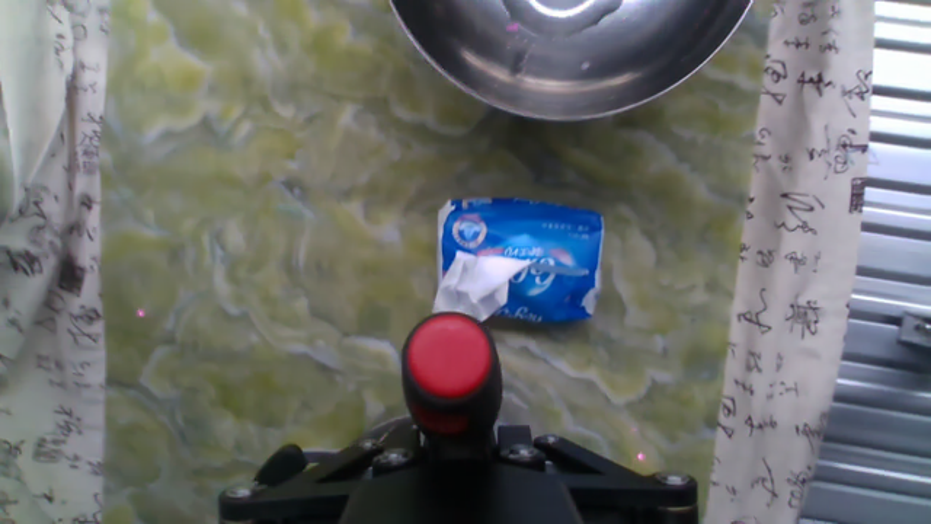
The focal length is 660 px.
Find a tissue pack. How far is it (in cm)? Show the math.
Position in the image: (544, 233)
Opposite edges: (516, 318), (522, 200)
Size in the image = √((522 - 516)² + (318 - 200)²) = 118 px
Real size ≈ 10.7 cm
Distance = focal length × real size / size in the image = 660 × 10.7 / 118 = 59.8 cm
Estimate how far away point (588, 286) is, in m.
0.572
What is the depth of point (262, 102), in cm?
62.3
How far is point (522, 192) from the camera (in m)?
0.610
